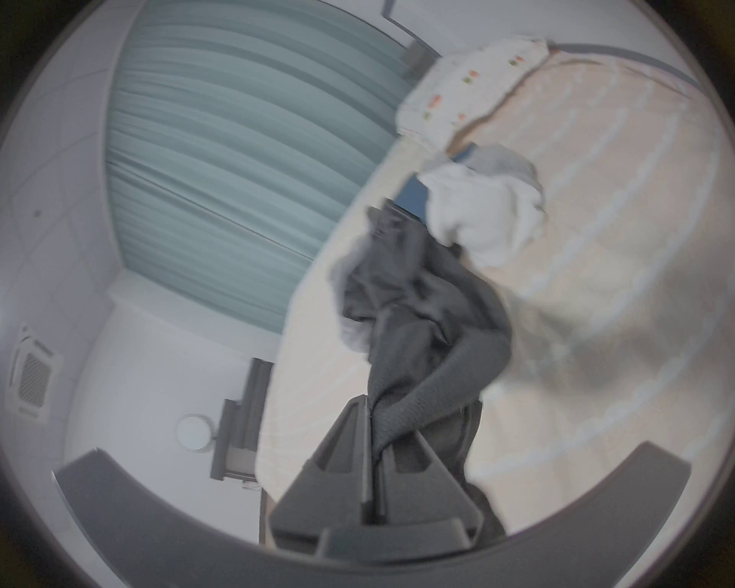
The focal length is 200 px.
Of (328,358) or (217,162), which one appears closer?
(328,358)

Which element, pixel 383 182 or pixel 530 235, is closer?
pixel 530 235

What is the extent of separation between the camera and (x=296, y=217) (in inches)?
57.81

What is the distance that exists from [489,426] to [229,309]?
3.005m

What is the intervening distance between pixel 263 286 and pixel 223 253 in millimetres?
555

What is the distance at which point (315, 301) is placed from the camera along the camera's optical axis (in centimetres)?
94.6

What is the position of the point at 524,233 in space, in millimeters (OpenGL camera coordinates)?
(190, 73, -194)

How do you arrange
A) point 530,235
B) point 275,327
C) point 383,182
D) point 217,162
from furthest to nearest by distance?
point 275,327, point 217,162, point 383,182, point 530,235

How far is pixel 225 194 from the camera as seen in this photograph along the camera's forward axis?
125.9 centimetres

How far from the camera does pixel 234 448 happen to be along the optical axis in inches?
68.00

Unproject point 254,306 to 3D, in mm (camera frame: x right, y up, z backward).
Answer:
(-1423, -147, -2309)

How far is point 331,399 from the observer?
1.534 feet

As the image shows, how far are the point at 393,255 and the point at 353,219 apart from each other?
0.721 meters

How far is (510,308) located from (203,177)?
194.7 cm

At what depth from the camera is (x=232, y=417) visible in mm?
1872

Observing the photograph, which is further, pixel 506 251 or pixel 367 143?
pixel 367 143

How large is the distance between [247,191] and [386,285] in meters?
1.560

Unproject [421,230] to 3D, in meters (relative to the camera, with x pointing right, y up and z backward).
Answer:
(0.078, 0.090, -0.267)

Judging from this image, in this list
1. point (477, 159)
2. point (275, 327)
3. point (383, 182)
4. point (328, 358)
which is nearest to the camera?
point (477, 159)

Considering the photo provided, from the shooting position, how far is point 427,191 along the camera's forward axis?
0.850ft

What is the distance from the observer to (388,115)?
95.6 cm

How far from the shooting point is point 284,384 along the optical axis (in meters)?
0.913

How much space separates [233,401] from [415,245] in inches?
109.97
